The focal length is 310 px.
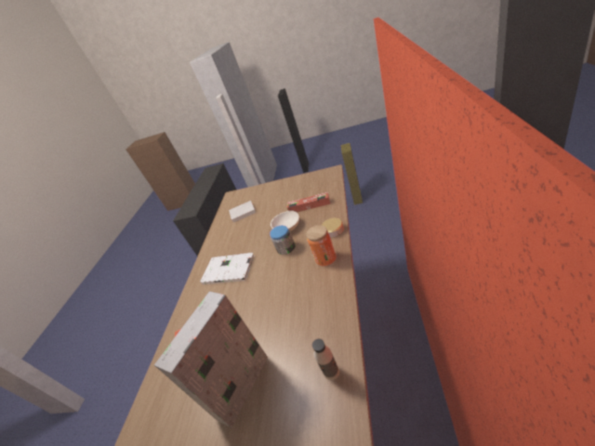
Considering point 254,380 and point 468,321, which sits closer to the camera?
point 468,321

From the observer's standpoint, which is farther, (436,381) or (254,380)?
(436,381)

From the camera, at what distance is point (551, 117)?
4.613ft

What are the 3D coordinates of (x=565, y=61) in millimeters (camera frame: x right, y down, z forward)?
(1089, -655, 1268)

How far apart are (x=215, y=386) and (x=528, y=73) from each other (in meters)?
1.633

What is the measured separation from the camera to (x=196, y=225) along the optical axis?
2.345 m

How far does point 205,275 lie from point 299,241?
395 mm

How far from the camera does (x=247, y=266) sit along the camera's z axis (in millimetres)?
1201

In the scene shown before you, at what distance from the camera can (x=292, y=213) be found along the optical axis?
1360mm

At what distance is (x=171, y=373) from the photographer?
612 millimetres

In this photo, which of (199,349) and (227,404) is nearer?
(199,349)

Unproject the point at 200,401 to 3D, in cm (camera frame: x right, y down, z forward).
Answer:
(-21.7, 40.0, 69.9)

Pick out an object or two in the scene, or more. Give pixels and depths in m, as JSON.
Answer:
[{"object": "bowl", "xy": [285, 220], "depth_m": 1.375}, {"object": "jar", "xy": [321, 245], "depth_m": 1.037}, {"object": "box", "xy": [309, 203], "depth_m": 1.382}, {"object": "book", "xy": [228, 268], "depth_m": 1.224}]

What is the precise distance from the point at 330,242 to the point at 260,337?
0.378 m

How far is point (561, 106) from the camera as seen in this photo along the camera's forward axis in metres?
1.374

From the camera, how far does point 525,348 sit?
422 millimetres

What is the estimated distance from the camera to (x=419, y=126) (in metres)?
0.798

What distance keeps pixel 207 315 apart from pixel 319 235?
18.17 inches
